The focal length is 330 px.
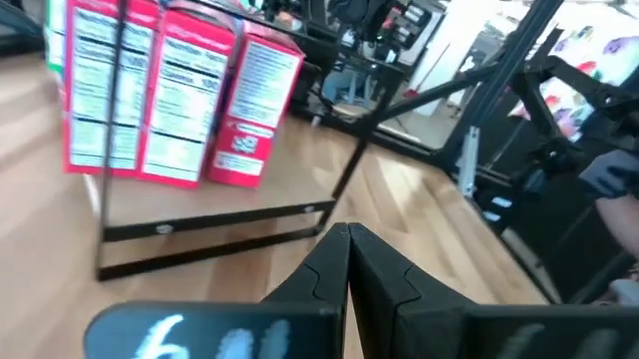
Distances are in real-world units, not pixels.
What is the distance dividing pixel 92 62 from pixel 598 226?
275.9cm

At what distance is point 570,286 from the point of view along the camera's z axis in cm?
211.8

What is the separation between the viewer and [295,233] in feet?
1.09

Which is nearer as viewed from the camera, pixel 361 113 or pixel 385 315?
pixel 385 315

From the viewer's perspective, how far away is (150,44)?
192mm

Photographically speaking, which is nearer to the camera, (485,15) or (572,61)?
(572,61)

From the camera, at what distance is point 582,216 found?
223.7 centimetres

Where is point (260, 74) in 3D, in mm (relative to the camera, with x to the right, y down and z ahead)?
(-42, -74, 229)

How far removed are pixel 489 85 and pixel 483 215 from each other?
10.26 inches

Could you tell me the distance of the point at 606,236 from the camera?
201.5 cm

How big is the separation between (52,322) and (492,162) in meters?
3.61

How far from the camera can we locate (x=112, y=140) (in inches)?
8.42

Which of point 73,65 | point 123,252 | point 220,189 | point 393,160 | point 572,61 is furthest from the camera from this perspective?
point 572,61

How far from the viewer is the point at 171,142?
0.23 metres

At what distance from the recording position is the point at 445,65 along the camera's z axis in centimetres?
522.0

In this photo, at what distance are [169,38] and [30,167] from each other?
7.19 inches

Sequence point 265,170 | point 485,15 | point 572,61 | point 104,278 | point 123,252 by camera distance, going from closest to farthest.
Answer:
point 104,278, point 123,252, point 265,170, point 572,61, point 485,15

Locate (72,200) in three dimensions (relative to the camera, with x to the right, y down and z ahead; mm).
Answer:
(-196, 16, 257)

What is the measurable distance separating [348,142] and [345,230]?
0.55m

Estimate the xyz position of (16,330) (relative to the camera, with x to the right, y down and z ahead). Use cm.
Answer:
(-16.0, 8.0, 17.0)

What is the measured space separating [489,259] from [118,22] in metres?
0.48

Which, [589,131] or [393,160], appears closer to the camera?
[393,160]

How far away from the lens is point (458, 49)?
5.07 meters
